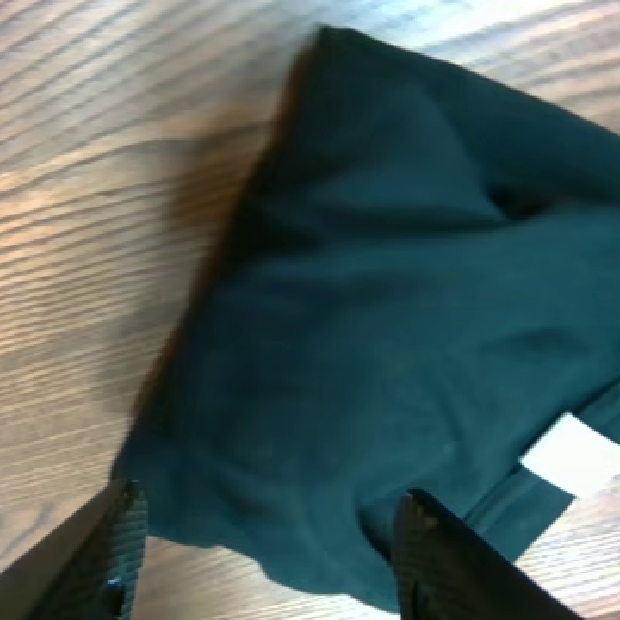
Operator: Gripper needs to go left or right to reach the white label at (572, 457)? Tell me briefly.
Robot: In this image, the white label at (572, 457) sits on the gripper's right.
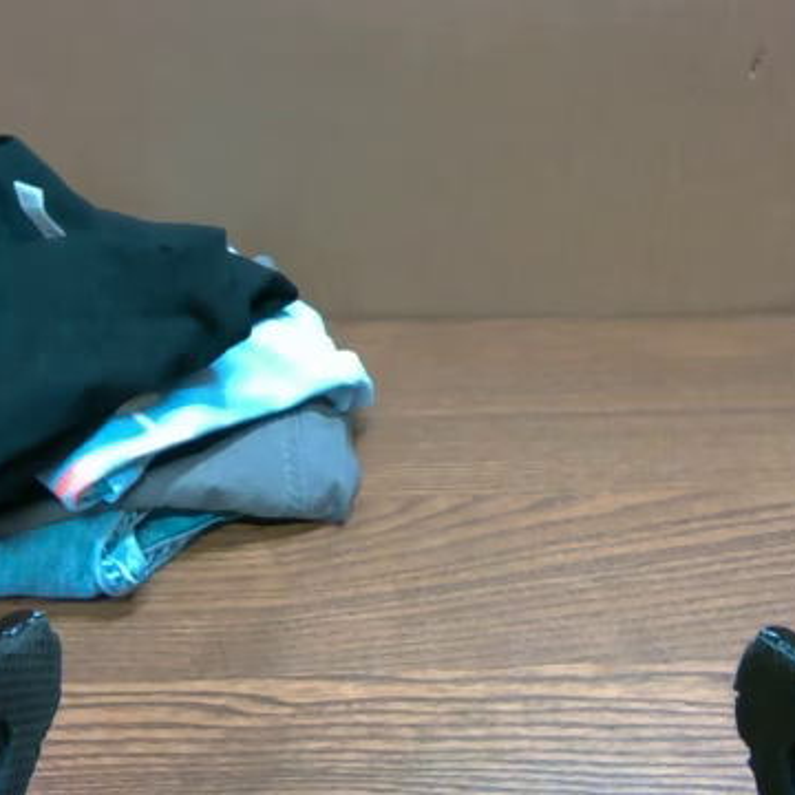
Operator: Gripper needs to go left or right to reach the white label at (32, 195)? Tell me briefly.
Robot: In this image, the white label at (32, 195) sits on the gripper's left.
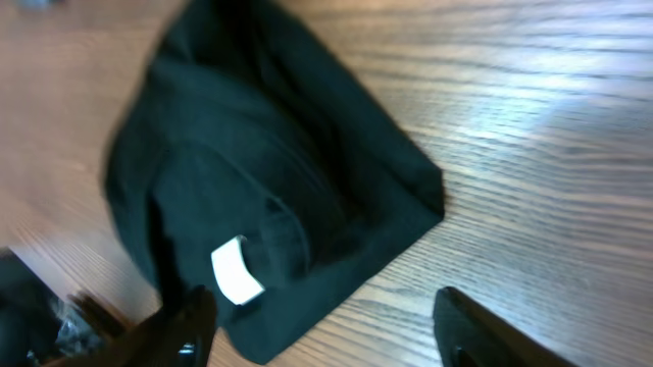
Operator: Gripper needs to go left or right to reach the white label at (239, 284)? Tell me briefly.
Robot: In this image, the white label at (239, 284) sits on the gripper's left.
